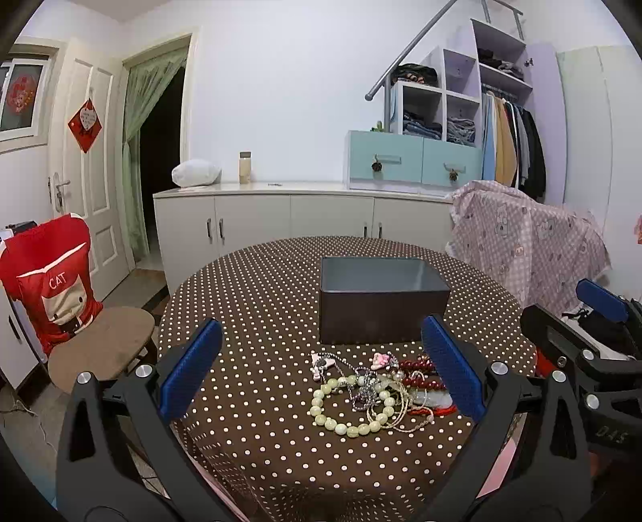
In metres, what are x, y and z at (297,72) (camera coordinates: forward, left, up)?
(1.274, 0.160, 1.109)

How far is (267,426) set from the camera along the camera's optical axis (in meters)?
0.15

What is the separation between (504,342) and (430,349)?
242 mm

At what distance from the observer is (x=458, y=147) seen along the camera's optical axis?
1062mm

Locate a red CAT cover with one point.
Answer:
(52, 281)

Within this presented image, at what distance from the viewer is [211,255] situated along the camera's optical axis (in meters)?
1.19

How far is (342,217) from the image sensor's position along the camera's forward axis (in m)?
1.11

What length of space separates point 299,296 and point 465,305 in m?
0.25

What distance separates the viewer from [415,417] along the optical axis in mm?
160

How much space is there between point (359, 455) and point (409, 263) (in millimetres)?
239

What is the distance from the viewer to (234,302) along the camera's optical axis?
0.32 meters

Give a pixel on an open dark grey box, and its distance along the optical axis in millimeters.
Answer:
[381, 301], 236 millimeters

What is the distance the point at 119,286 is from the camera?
1.57 metres

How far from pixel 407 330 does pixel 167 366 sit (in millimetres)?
240

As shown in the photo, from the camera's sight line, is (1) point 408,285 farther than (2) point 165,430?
Yes

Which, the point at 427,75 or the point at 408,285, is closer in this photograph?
the point at 408,285

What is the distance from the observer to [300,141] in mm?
1428

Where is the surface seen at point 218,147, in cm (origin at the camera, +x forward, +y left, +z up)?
(145.1, 69.6, 67.0)

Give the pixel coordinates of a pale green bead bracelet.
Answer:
[345, 418]

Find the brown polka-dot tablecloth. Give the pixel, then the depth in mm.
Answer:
(249,305), 318 mm

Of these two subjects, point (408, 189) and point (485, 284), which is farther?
point (408, 189)
